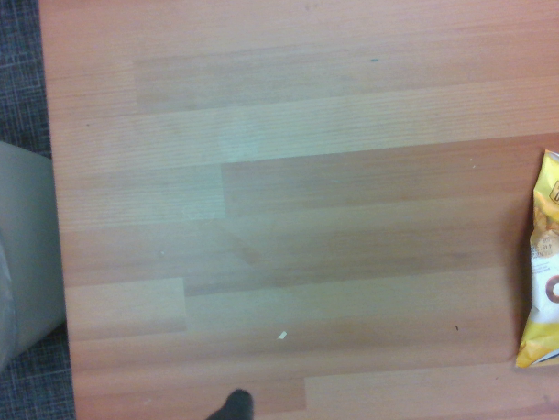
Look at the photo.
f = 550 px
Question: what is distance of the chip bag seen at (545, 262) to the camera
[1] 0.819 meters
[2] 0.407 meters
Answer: 2

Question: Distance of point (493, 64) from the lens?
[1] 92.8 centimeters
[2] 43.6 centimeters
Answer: 2

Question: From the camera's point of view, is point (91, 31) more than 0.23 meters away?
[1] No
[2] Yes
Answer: 2

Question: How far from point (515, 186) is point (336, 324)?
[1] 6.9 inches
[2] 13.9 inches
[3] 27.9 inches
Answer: 1

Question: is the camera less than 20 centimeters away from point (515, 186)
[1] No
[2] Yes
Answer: 1

